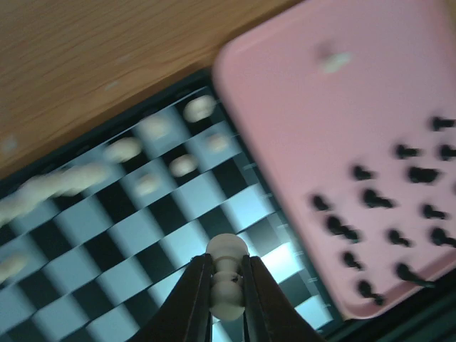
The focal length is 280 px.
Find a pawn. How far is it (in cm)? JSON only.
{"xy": [365, 288], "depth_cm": 28.8}
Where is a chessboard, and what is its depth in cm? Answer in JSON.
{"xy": [108, 249], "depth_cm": 23.9}
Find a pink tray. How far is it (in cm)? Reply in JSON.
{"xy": [309, 122], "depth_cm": 26.5}
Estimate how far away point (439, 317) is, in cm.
30.6
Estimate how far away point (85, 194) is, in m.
0.232
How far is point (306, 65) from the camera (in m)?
0.259
